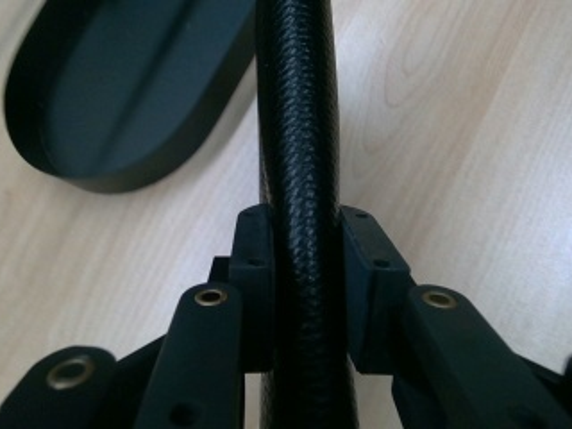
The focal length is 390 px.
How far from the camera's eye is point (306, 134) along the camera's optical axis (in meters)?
0.097

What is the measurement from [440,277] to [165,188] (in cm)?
16.5

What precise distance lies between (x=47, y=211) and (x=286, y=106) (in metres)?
0.227

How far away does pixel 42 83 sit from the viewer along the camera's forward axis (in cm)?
27.5

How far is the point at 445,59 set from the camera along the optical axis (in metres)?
0.221

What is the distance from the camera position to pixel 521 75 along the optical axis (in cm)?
21.0

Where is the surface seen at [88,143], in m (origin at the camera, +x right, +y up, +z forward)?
(-0.138, 0.049, 0.262)

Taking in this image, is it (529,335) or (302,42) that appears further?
(529,335)

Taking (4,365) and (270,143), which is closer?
(270,143)

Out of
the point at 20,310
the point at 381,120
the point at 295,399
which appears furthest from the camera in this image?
the point at 20,310

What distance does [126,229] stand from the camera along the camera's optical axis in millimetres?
239

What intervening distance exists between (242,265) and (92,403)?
0.036 meters

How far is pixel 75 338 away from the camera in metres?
0.227

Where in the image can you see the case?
(297,179)

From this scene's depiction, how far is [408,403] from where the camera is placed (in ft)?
0.243

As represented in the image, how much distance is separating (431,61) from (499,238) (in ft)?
0.342

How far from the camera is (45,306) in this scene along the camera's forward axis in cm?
23.7

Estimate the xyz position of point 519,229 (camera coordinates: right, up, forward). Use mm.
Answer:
(112, -7, 192)
